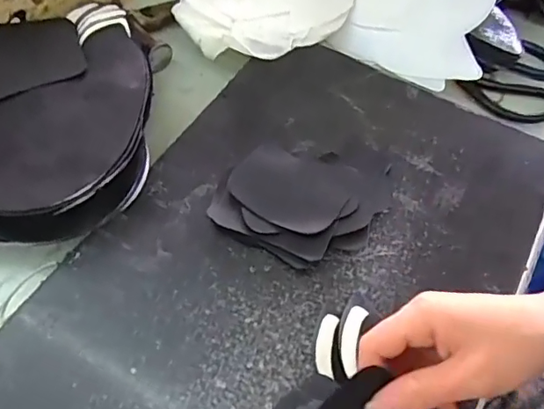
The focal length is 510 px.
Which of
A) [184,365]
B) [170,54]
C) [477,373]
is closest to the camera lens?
[477,373]

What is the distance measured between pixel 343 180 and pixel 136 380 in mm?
208

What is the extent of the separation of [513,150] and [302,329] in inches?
10.04

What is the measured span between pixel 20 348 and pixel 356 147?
29.2cm

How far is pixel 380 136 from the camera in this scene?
1.467 ft

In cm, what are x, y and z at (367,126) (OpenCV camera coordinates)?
(8.5, -7.0, 45.2)

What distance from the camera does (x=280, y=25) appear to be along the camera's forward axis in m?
0.516

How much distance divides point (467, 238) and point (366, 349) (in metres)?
0.163

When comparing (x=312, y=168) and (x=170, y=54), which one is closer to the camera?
(x=312, y=168)

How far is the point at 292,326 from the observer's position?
35.7cm

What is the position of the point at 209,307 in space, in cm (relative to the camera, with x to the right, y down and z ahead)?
(-4.3, 7.2, 36.6)

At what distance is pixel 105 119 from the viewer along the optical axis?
0.395 metres

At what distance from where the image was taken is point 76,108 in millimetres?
409

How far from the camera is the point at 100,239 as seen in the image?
39.1 cm

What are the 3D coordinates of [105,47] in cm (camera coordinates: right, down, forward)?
(-14.6, -13.9, 46.4)

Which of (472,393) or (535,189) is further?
(535,189)

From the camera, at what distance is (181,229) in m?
0.397

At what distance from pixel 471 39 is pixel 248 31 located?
22.2 cm

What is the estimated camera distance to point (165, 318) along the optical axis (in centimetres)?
36.1

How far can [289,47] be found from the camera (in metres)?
0.504

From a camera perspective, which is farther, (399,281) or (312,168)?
(312,168)

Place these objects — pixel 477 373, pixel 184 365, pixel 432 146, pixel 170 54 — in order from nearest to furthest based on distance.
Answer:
pixel 477 373
pixel 184 365
pixel 432 146
pixel 170 54

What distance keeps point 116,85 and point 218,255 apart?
0.526ft
